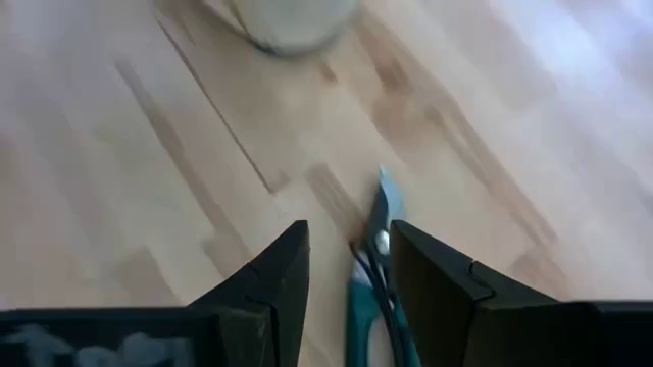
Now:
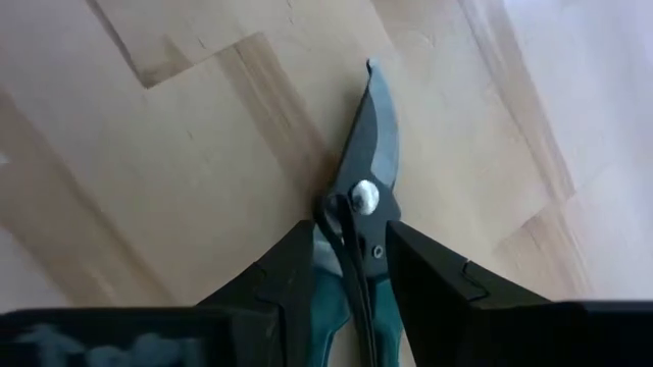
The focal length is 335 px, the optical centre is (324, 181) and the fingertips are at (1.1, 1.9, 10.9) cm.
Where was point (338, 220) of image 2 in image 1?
[366, 255]
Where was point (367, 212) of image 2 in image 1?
[386, 250]
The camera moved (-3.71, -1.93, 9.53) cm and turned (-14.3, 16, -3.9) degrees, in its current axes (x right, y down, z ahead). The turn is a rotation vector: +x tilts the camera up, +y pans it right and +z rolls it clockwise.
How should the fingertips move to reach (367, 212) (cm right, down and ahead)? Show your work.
In image 1: (386, 250)
Lens distortion: small
Without the rotation = (386, 250) rotated by (14.3, -16, 3.9) degrees = (289, 165)
Parallax in x = 289 - 367 = -78 px
Pixels from centre = 289 - 324 = -35 px
Depth = (focal length * move right - pixels from centre * move ahead) / parallax = (335 * (-3.71) - (-35) * 9.53) / (-78) = (-1242.85 - (-333.55)) / (-78) = -909.3 / (-78) = 11.7 cm
Right of the camera = (x - centre x) * depth / focal length = (367 - 324) * 11.7 / 335 = 1.5 cm
Down from the camera = (y - centre y) * depth / focal length = (212 - 181) * 11.7 / 335 = 1.1 cm
Offset = (right, down, depth) - fingertips = (1.5, 1.1, 11.7) - (1.1, 1.9, 10.9) = (0.4, -0.8, 0.8) cm
Would the fingertips close on that exact spot? maybe
